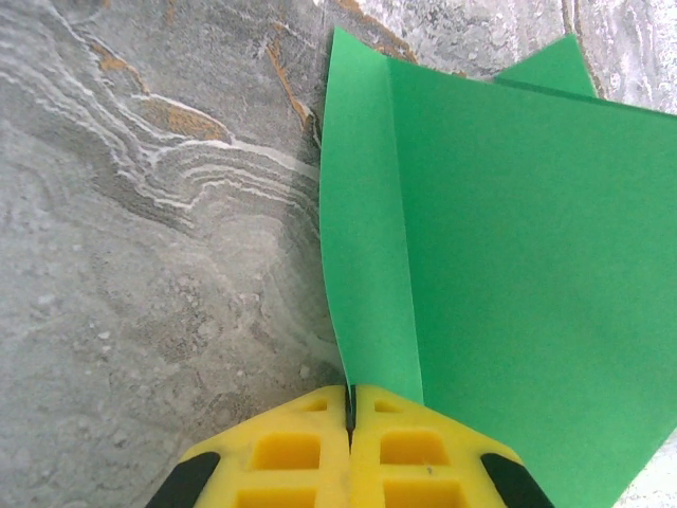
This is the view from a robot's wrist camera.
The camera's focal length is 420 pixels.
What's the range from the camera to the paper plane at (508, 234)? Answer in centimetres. Approximately 11.4 centimetres.
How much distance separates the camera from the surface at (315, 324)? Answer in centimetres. Approximately 9.3 centimetres.
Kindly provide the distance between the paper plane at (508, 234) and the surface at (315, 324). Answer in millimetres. Approximately 60 millimetres.
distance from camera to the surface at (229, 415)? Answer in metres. Approximately 0.085 metres.
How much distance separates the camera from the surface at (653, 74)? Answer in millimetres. Approximately 154 millimetres.
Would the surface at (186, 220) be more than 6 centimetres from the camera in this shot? Yes.
